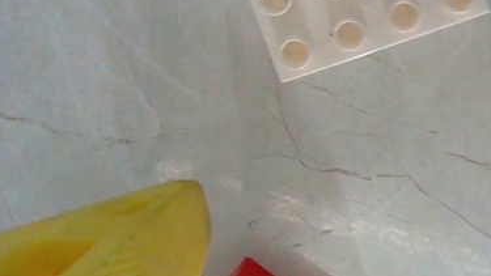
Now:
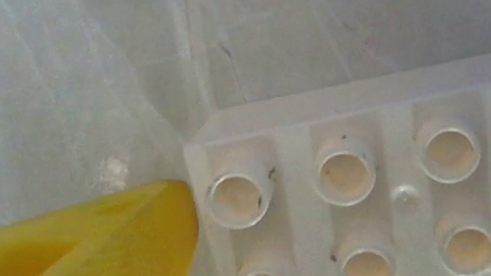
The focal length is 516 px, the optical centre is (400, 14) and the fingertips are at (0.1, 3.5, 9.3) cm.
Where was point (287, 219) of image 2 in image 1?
[302, 12]
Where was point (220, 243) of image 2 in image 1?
[267, 27]
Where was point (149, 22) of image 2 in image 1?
out of view
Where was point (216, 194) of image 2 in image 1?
out of view
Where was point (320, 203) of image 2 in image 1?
[319, 1]
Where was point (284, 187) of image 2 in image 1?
out of view
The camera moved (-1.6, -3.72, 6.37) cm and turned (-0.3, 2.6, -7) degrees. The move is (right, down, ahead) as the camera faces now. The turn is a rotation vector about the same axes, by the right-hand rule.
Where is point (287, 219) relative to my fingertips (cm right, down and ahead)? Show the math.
Same point in image 1: (302, 12)
Lens distortion: small
Corrected for the turn = (302, 12) rotated by (0.3, -2.6, 7) degrees = (279, -4)
Disparity in y = -4 - 219 = -223 px
Pixels from centre = -4 - 14 = -18 px
Depth = (focal length * move down - pixels from centre * move ahead) / disparity = (516 * (-3.72) - (-18) * 6.37) / (-223) = (-1919.52 - (-114.66)) / (-223) = -1804.86 / (-223) = 8.1 cm
Right of the camera = (x - centre x) * depth / focal length = (287 - 400) * 8.1 / 516 = -1.8 cm
Down from the camera = (y - centre y) * depth / focal length = (219 - 14) * 8.1 / 516 = 3.2 cm
From the fingertips = (right, down, depth) - fingertips = (-1.8, 3.2, 8.1) - (0.1, 3.5, 9.3) = (-1.9, -0.3, -1.2) cm
Is that point where the fingertips would close? yes
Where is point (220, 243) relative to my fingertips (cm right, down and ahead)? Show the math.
Same point in image 1: (267, 27)
Lens distortion: small
Corrected for the turn = (267, 27) rotated by (0.3, -2.6, 7) degrees = (241, 6)
Disparity in y = 6 - 243 = -237 px
Pixels from centre = 6 - 14 = -8 px
Depth = (focal length * move down - pixels from centre * move ahead) / disparity = (516 * (-3.72) - (-8) * 6.37) / (-237) = (-1919.52 - (-50.96)) / (-237) = -1868.56 / (-237) = 7.9 cm
Right of the camera = (x - centre x) * depth / focal length = (220 - 400) * 7.9 / 516 = -2.8 cm
Down from the camera = (y - centre y) * depth / focal length = (243 - 14) * 7.9 / 516 = 3.5 cm
From the fingertips = (right, down, depth) - fingertips = (-2.8, 3.5, 7.9) - (0.1, 3.5, 9.3) = (-2.9, 0.0, -1.4) cm
Is that point where the fingertips would close? maybe
